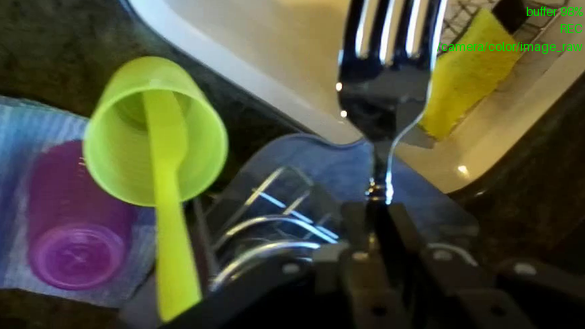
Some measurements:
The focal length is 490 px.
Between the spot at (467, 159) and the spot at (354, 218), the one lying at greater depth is the spot at (467, 159).
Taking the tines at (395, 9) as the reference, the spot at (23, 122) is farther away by 0.151 m.
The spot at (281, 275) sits 0.116 m from the camera.
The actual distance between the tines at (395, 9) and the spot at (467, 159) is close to 0.390 m.
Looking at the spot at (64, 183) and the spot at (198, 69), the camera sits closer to the spot at (64, 183).
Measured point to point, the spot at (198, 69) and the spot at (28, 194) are 0.148 m apart.
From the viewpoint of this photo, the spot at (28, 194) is 0.335 m away.
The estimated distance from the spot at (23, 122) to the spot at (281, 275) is 0.272 m.
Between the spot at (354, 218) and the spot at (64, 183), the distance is 0.220 m.
